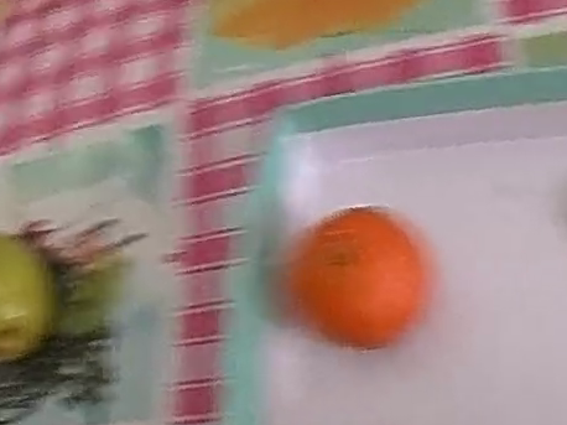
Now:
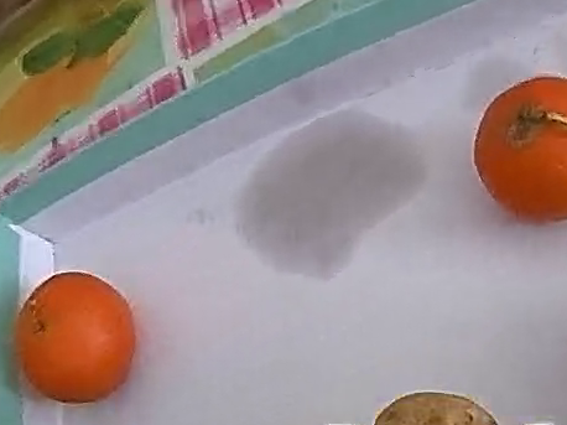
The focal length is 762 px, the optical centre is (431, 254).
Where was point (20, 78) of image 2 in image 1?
out of view
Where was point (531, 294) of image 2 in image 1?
out of view
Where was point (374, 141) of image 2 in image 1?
out of view
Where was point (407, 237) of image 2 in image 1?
out of view
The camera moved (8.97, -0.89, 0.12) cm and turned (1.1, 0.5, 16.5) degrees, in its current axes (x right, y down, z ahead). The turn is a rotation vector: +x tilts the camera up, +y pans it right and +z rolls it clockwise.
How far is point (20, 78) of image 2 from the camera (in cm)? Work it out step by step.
In image 1: out of view, so can't triangulate
Estimated depth ≈ 29.8 cm
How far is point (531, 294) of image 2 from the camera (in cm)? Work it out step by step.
In image 1: out of view, so can't triangulate
Estimated depth ≈ 19.1 cm
